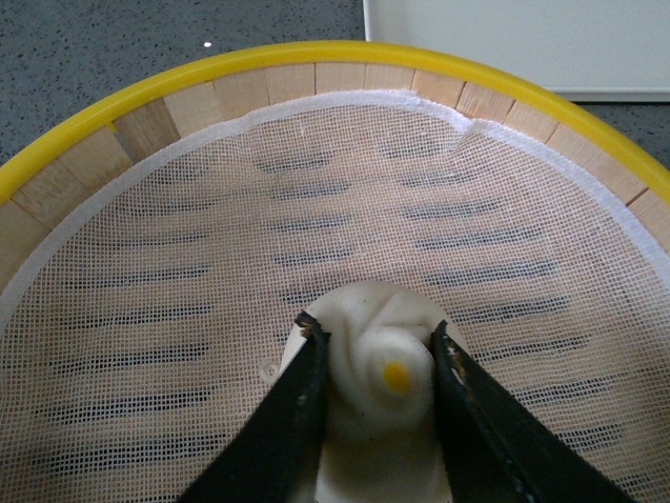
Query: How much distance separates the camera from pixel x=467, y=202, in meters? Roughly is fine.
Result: 0.15 m
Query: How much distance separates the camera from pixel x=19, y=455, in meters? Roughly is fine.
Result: 0.10 m
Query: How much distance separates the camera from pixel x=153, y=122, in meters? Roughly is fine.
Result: 0.13 m
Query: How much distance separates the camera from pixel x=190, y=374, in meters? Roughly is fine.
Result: 0.12 m
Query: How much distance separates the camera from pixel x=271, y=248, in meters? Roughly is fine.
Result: 0.14 m
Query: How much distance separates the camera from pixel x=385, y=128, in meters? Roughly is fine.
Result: 0.15 m
